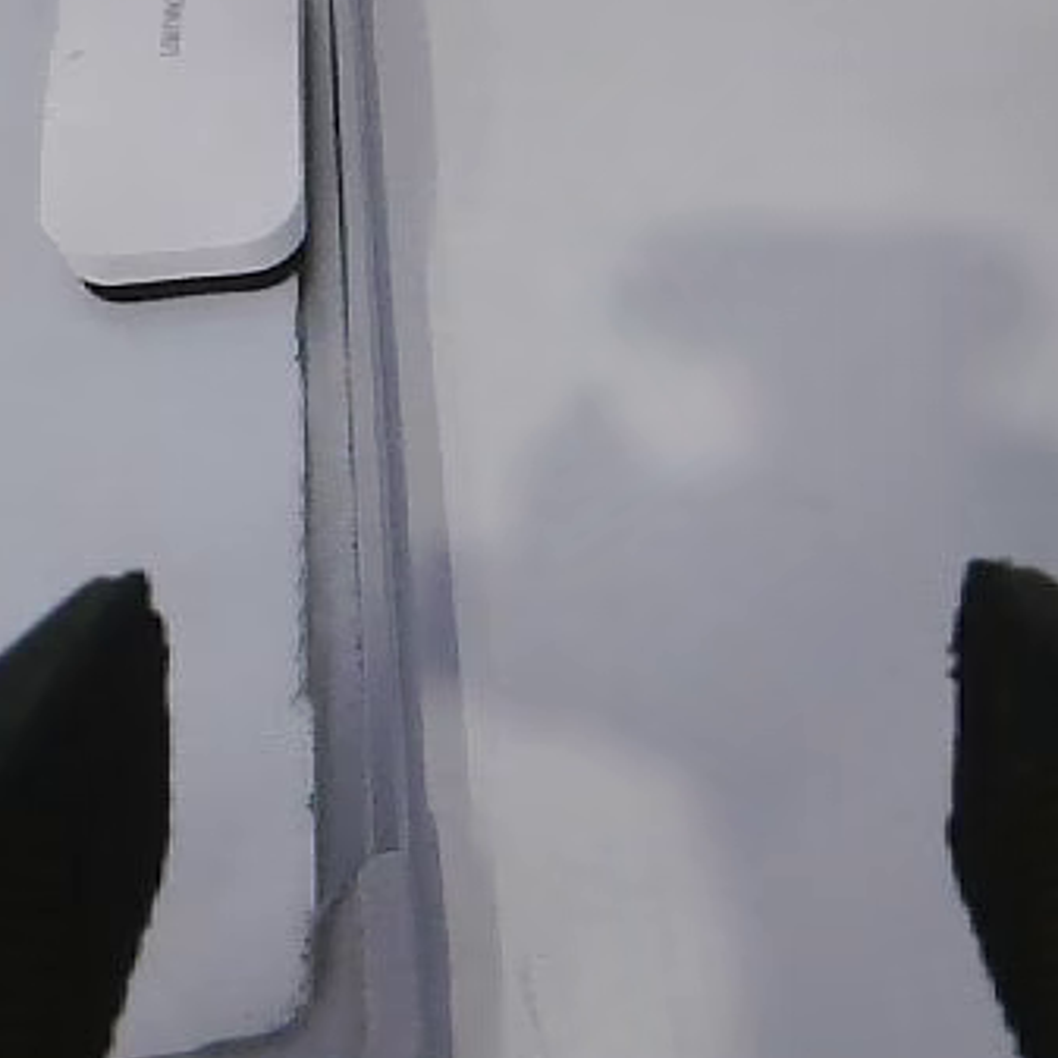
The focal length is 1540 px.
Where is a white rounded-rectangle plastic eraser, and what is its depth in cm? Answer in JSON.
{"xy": [174, 80], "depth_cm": 37.8}
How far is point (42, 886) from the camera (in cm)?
9.4
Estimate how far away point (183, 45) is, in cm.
38.5
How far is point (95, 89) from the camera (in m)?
0.378
